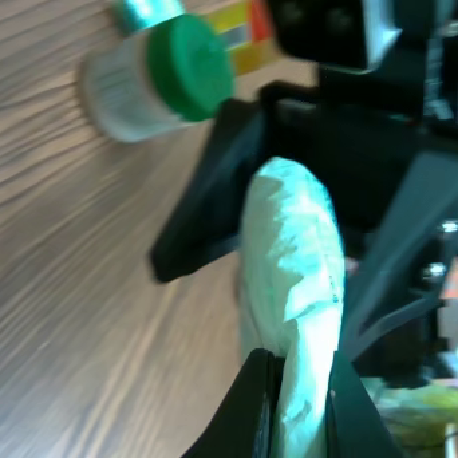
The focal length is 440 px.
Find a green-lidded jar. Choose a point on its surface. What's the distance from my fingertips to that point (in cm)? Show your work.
Where the fingertips would meet: at (291, 371), depth ≈ 9.5 cm
Green-lidded jar: at (158, 82), depth ≈ 26.6 cm
Forward = object depth - fingertip depth = 26.6 - 9.5 = 17.1 cm
Right of the fingertips ≈ -8.3 cm
Down from the fingertips ≈ -11.7 cm
Total distance = √(forward² + right² + down²) = √(17.1² + (-8.3)² + (-11.7)²) = 22.3 cm
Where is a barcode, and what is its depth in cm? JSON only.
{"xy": [236, 36], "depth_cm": 35.9}
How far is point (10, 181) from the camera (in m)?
0.237
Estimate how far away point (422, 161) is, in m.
0.146
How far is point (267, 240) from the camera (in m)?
0.113
